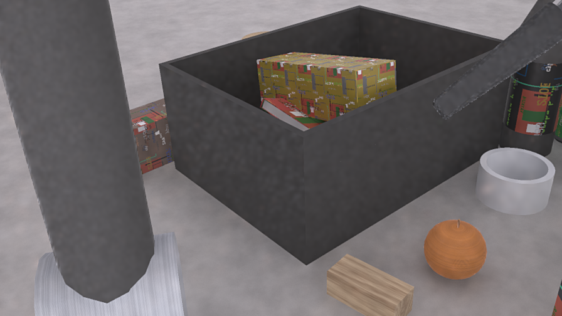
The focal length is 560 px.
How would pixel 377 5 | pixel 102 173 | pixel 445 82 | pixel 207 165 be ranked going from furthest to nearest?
pixel 377 5 > pixel 207 165 > pixel 445 82 > pixel 102 173

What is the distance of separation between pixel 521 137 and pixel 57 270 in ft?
2.229

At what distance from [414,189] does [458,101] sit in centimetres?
34.6

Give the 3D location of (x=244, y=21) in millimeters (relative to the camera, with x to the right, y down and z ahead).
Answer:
(-98, -371, 1515)

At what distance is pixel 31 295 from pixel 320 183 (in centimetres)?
34.9

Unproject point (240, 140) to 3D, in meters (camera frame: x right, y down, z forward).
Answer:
(-0.048, -0.021, 0.667)

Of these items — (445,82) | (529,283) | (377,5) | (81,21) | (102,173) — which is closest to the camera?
(81,21)

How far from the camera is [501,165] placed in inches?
30.60

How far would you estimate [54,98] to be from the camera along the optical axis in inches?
12.68

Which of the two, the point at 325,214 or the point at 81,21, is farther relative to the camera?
the point at 325,214

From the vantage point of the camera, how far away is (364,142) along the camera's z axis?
24.99 inches

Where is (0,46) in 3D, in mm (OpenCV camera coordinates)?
(-159, -63, 315)

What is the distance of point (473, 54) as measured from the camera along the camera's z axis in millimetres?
829

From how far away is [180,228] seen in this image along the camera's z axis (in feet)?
2.371

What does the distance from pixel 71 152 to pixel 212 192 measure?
44.7 cm

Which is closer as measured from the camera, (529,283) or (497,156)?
(529,283)

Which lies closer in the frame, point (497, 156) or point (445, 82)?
point (445, 82)

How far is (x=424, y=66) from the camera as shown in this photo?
2.978 feet

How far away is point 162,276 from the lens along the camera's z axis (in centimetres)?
40.0

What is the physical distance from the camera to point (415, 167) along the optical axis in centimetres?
72.7

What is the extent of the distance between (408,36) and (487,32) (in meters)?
0.535

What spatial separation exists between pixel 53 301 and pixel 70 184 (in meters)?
0.095

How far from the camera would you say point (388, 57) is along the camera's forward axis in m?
0.961
